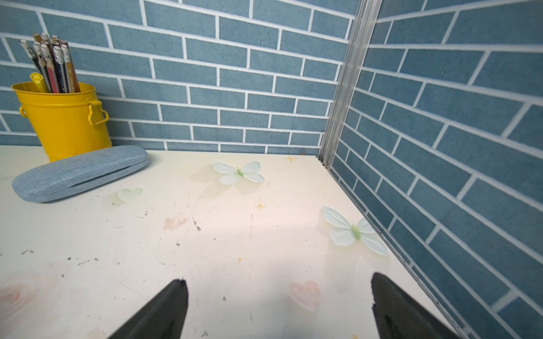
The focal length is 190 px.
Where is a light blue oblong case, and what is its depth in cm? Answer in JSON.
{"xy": [63, 178], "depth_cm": 27.1}
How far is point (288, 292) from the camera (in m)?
0.221
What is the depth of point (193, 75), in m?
0.410
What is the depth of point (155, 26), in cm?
35.8
